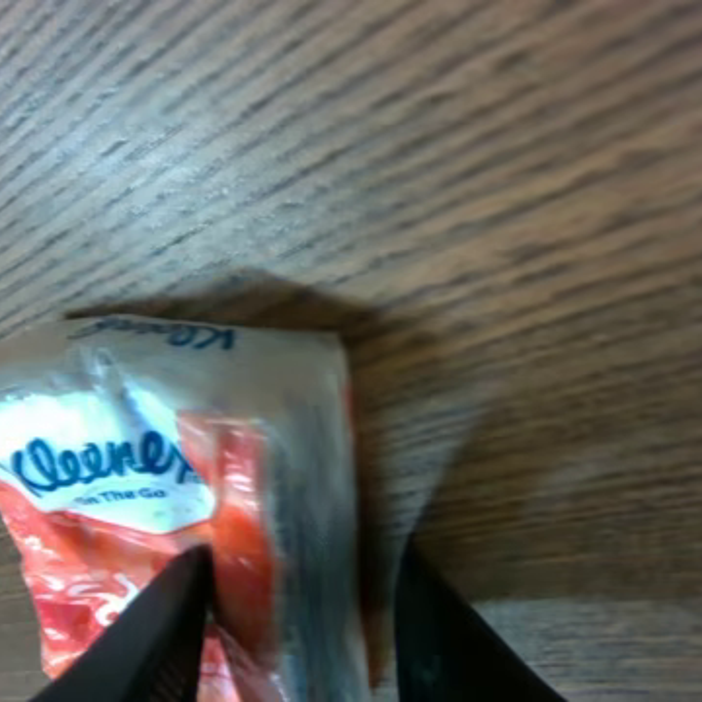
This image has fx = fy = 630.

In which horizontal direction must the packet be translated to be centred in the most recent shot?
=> right
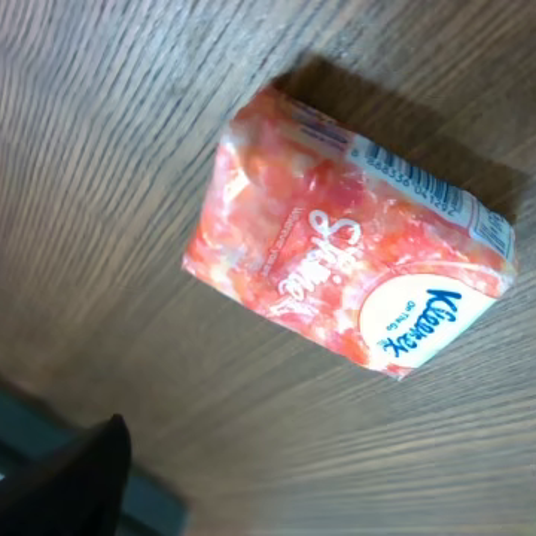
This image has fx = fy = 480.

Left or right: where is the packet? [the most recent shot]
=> right
